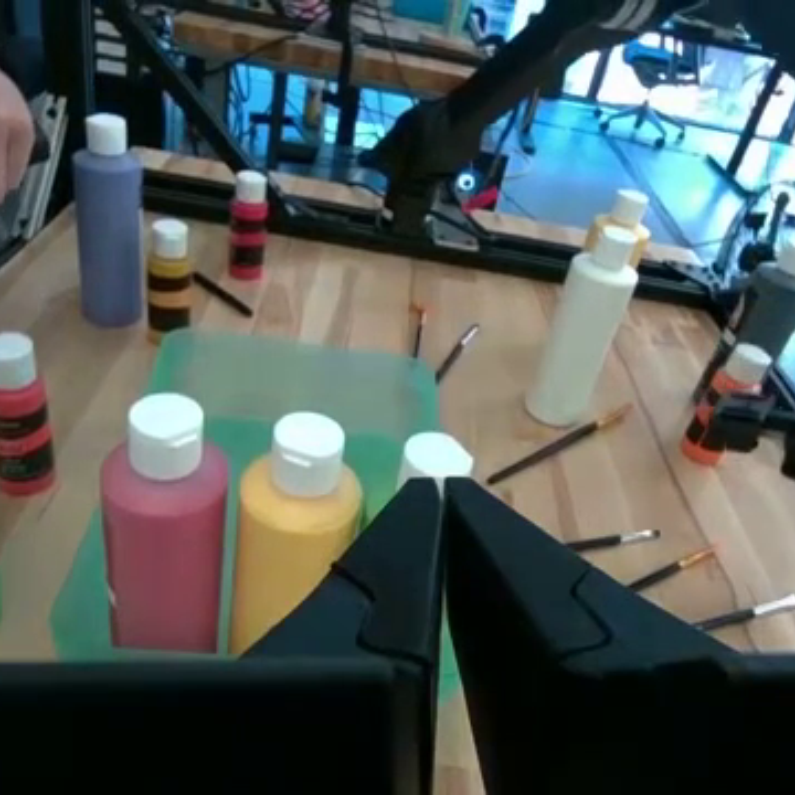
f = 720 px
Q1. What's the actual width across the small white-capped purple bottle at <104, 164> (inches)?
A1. about 1.8 in

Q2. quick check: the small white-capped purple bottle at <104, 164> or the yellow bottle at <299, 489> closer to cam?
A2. the yellow bottle

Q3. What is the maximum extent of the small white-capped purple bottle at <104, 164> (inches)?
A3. about 6.5 in

